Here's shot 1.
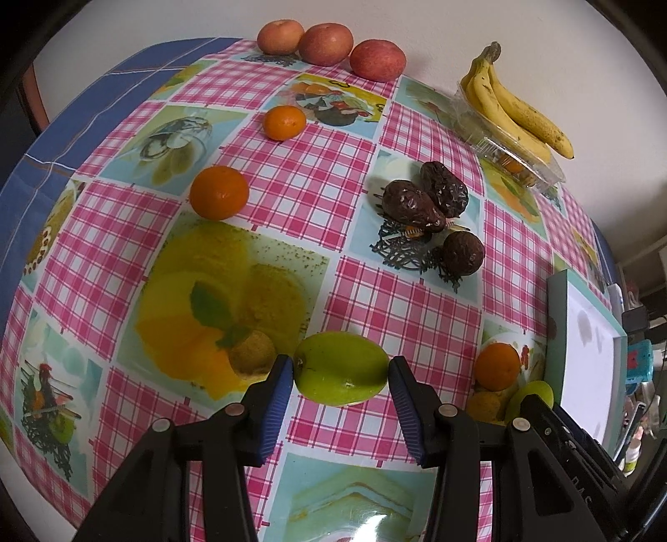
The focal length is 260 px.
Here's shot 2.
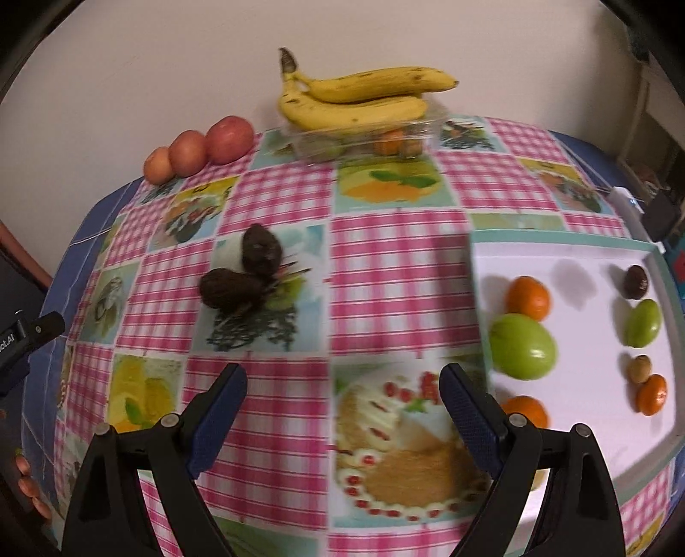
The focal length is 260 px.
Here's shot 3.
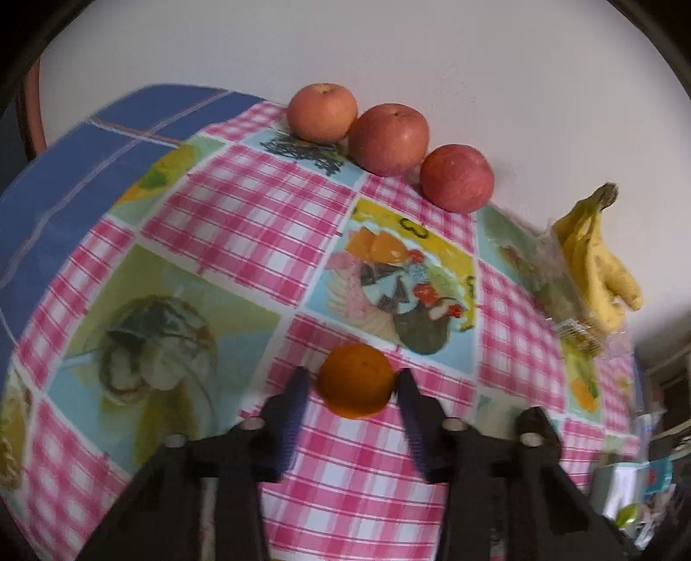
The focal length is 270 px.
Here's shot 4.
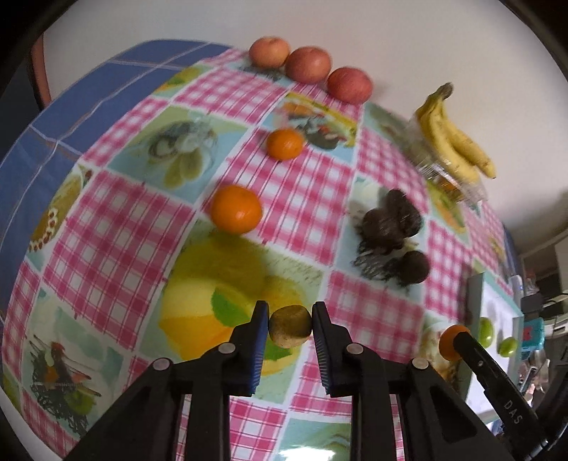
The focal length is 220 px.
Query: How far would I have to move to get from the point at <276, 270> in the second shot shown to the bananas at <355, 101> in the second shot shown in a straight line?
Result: Approximately 22.3 cm.
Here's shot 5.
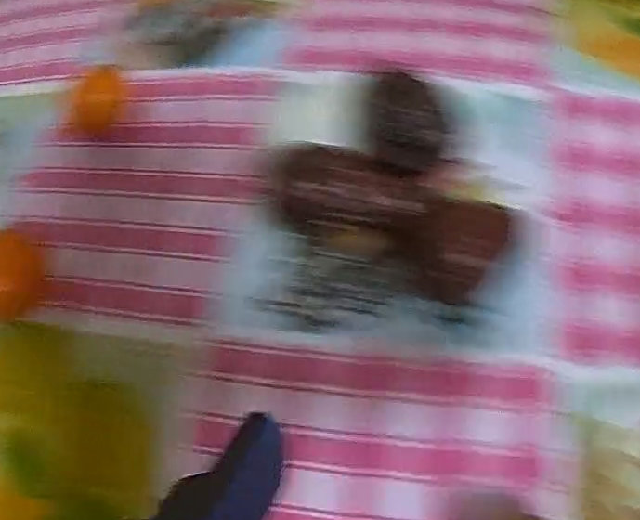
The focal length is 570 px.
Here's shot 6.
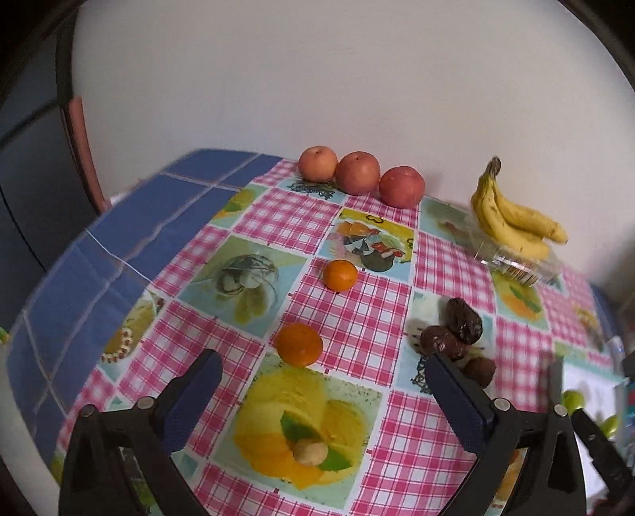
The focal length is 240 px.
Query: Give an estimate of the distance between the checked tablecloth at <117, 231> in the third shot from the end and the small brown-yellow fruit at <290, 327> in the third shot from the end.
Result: Approximately 15.4 cm.
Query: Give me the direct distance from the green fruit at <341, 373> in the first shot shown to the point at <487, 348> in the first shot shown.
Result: Approximately 12.0 cm.
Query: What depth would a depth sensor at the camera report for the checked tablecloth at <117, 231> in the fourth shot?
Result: Approximately 13.8 cm.
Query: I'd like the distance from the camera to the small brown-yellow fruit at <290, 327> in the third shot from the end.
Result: Approximately 10.8 cm.
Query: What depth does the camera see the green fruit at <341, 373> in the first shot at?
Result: Approximately 10.9 cm.
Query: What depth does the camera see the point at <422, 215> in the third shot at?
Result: Approximately 22.3 cm.
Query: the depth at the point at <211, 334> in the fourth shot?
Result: Approximately 13.9 cm.
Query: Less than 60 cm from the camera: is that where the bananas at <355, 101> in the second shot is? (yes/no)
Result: Yes.
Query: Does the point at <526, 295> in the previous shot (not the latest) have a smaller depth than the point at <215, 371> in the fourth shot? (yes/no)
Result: No.
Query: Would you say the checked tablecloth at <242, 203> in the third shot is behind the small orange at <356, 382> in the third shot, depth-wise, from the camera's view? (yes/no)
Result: Yes.
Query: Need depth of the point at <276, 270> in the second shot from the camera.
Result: Approximately 20.7 cm.
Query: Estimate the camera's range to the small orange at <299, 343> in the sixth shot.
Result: Approximately 19.3 cm.
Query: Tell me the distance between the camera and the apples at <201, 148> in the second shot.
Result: Approximately 32.1 cm.
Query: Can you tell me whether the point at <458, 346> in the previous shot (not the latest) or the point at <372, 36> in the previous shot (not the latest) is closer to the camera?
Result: The point at <458, 346> in the previous shot (not the latest).
